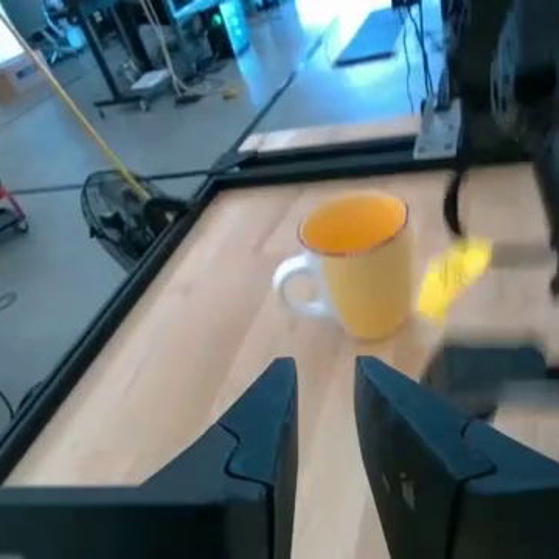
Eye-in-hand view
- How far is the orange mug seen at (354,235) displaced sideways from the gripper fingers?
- 0.055 metres to the right
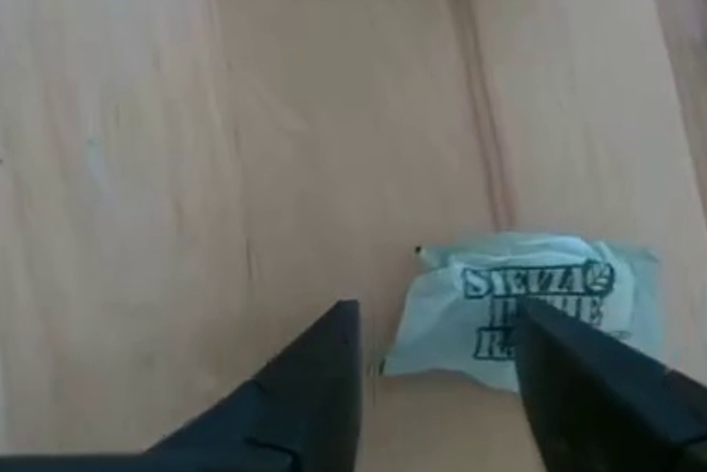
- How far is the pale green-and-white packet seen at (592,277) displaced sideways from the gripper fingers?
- 0.030 metres to the right
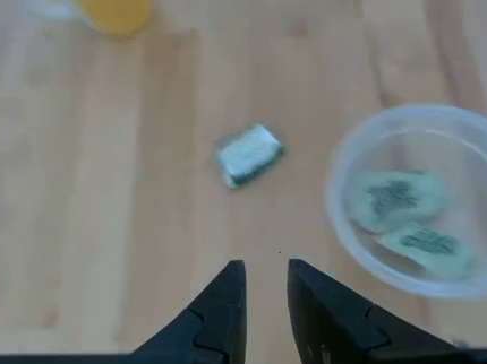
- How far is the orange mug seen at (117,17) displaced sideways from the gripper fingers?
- 0.106 metres to the left
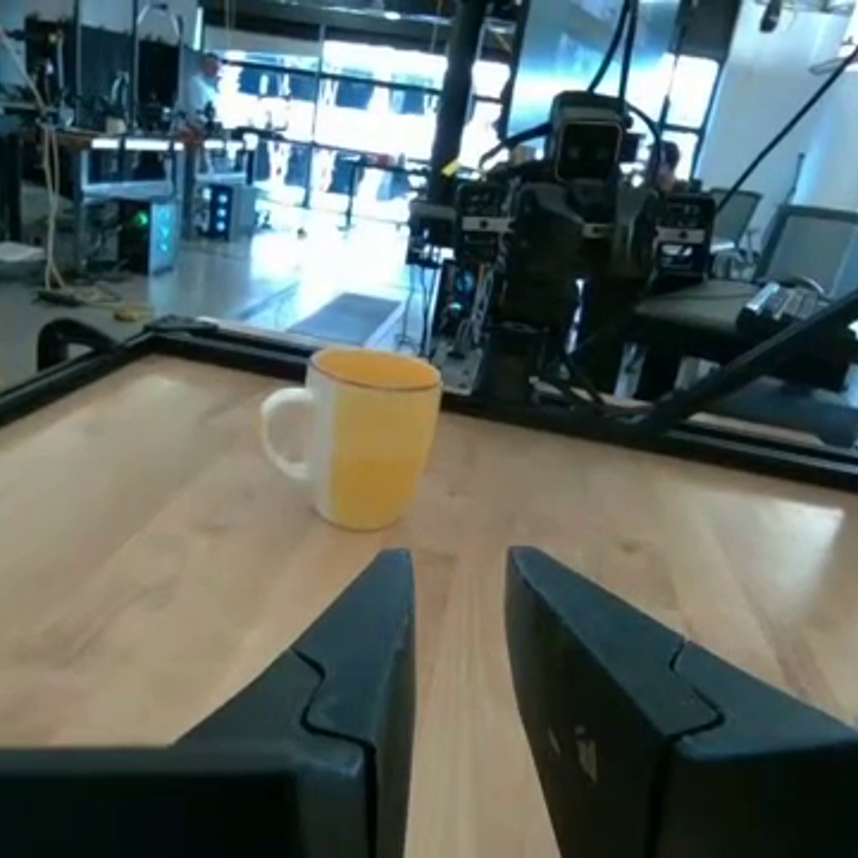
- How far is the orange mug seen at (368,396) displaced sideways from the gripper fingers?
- 0.021 metres to the left
